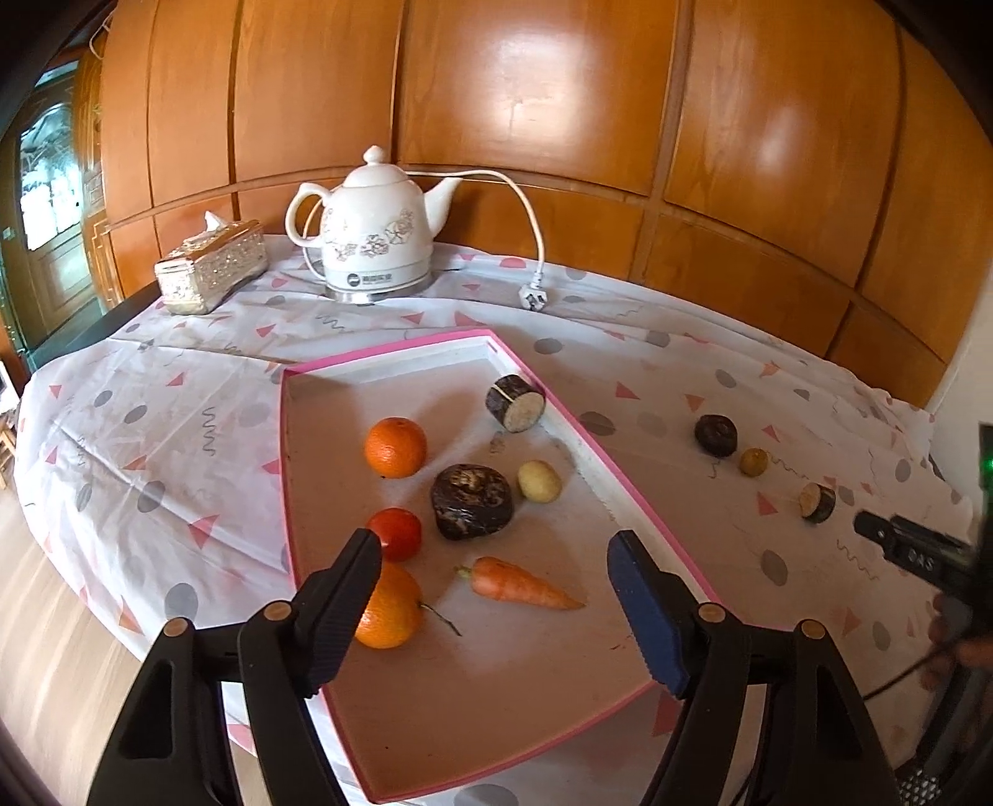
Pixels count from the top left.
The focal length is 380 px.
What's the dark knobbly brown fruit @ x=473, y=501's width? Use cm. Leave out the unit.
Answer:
4.5
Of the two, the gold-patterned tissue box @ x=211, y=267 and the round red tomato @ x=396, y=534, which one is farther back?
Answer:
gold-patterned tissue box
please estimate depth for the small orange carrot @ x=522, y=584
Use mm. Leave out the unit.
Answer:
173
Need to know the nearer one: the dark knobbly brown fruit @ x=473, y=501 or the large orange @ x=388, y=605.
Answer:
large orange
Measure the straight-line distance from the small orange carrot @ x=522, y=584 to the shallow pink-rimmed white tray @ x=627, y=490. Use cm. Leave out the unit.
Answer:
8.4
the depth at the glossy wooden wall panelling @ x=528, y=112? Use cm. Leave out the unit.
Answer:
36.9
